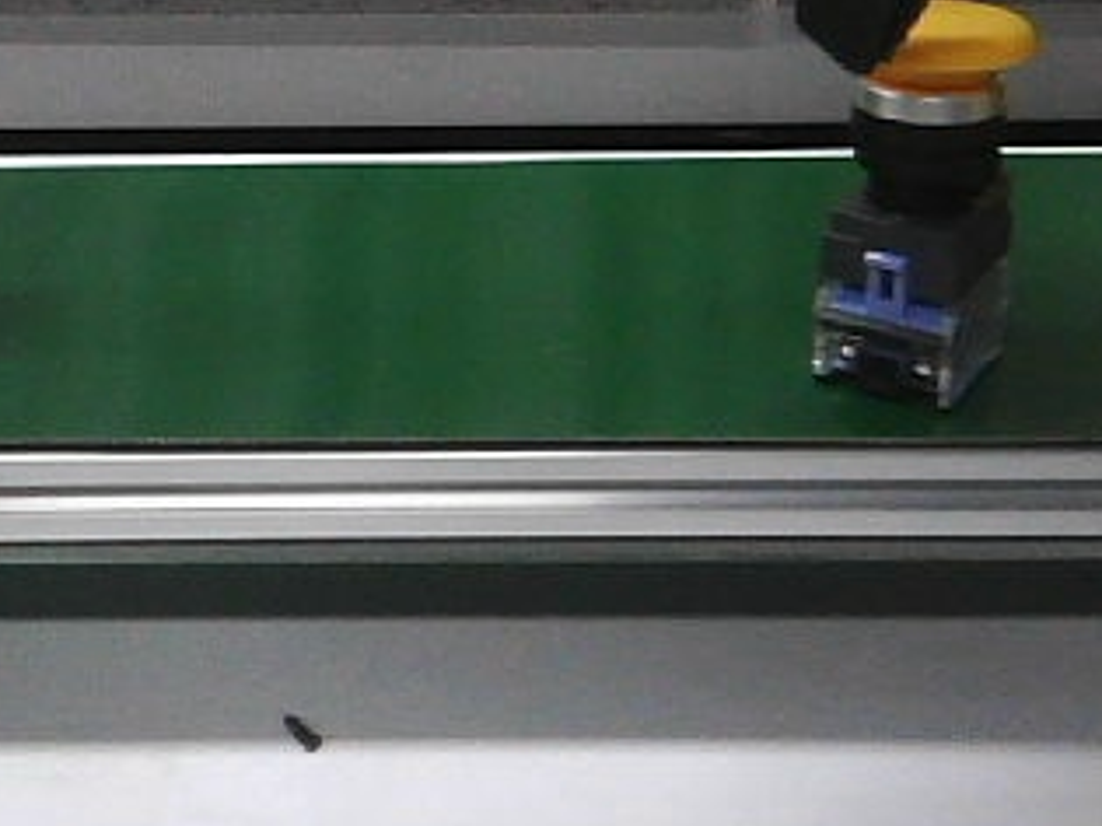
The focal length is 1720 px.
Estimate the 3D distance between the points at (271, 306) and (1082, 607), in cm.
20.0
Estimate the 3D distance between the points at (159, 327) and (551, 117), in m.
0.33
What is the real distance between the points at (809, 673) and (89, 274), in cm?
19.1
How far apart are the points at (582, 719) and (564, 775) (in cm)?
1.8
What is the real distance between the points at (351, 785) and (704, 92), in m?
0.40
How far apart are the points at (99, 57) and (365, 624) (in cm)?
36.0
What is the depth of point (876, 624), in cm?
39.4
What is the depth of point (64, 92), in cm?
69.0
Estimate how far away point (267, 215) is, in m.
0.44
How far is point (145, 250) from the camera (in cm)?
42.6
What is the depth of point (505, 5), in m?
0.66
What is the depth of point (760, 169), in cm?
45.7
